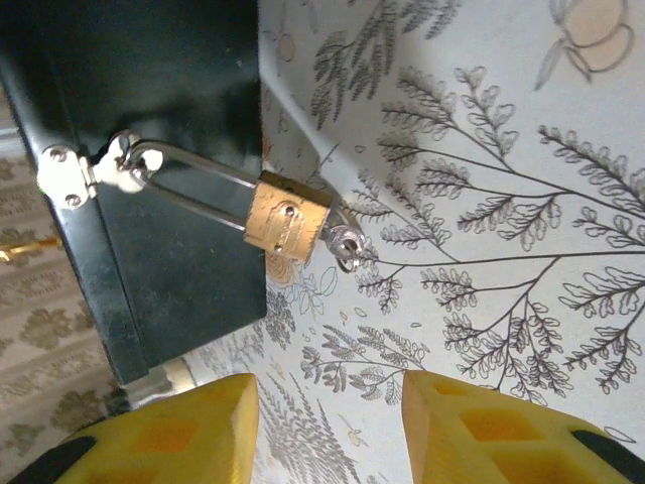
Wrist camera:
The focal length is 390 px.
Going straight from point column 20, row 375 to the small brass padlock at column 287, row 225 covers 0.681 m.
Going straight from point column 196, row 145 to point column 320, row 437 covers 0.178 m.
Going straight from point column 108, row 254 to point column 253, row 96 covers 0.087 m.
